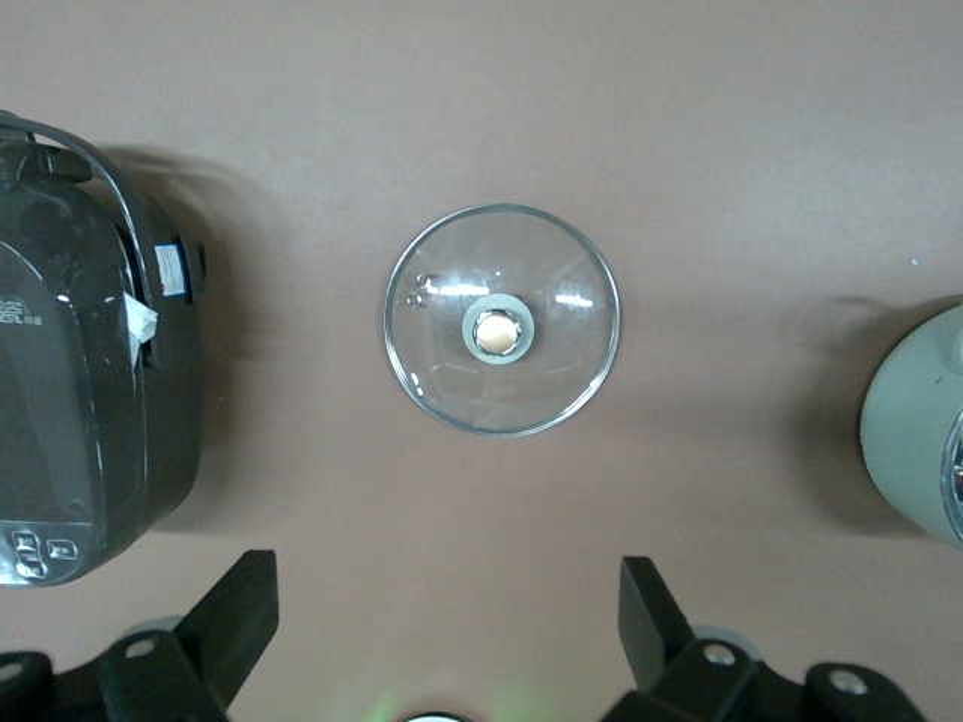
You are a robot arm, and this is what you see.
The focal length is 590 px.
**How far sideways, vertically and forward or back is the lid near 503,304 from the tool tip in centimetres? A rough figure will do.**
3 cm to the right, 9 cm up, 41 cm forward

